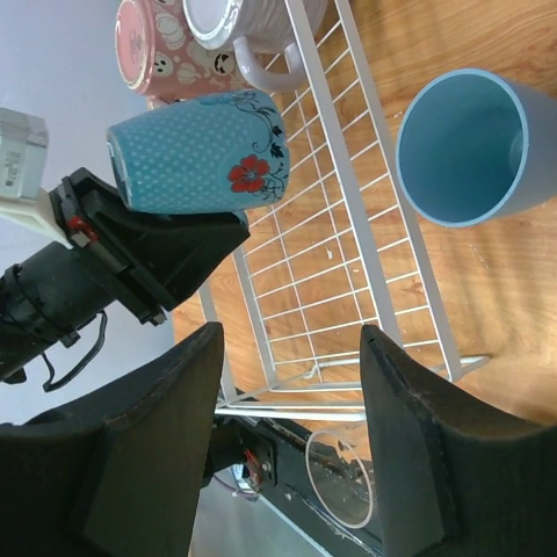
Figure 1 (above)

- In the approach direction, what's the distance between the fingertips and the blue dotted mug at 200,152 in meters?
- 0.16 m
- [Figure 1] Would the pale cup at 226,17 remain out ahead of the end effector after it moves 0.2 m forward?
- Yes
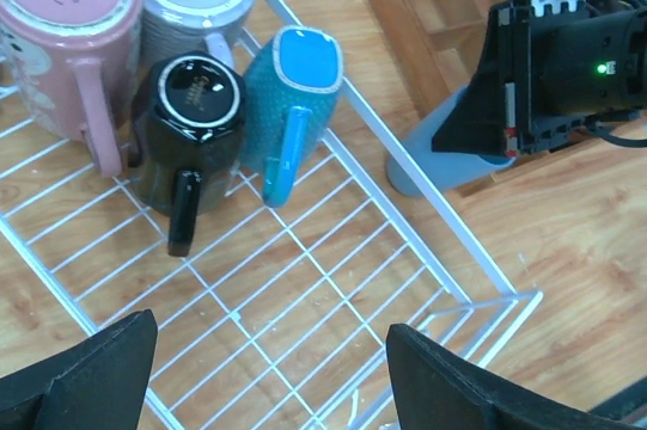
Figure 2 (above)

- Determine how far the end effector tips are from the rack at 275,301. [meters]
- 0.28 m
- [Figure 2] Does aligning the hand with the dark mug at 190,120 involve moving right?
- No
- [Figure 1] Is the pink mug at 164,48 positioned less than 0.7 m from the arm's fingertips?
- Yes
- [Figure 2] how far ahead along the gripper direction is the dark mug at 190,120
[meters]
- 0.15 m
